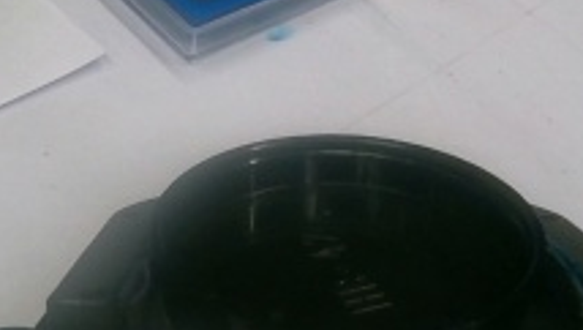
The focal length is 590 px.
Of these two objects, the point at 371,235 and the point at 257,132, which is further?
the point at 257,132

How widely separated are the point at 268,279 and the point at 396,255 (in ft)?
0.06

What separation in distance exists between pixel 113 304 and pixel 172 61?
0.476 ft

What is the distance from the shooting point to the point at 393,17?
0.25 metres

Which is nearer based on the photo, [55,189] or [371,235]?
[371,235]

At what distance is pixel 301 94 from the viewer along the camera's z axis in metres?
0.21

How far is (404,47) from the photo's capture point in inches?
9.30

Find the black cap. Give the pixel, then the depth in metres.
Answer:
(350, 268), 0.085 metres

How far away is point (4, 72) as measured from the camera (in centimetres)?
18.0

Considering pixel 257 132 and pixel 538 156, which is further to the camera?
pixel 538 156

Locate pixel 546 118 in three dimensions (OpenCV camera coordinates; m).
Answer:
(0.098, -0.017, 0.231)

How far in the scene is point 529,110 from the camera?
0.759 ft

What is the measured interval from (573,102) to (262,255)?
19.9 centimetres

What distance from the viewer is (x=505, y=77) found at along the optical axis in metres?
0.24

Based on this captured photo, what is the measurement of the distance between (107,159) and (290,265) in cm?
10.1

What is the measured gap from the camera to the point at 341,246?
0.09m

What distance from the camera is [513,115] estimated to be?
227 millimetres

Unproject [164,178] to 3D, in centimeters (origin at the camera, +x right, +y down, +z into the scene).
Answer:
(-3.6, 0.4, 17.0)
